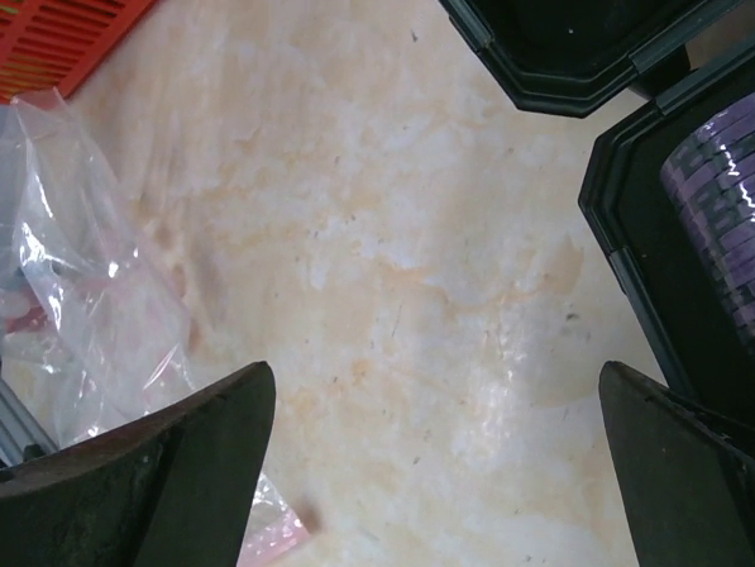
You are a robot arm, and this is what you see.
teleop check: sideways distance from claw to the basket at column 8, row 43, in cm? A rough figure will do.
left 32 centimeters
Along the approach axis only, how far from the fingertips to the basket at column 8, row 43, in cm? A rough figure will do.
31 centimeters
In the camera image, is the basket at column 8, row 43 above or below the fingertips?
above
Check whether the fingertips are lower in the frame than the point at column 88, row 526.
no
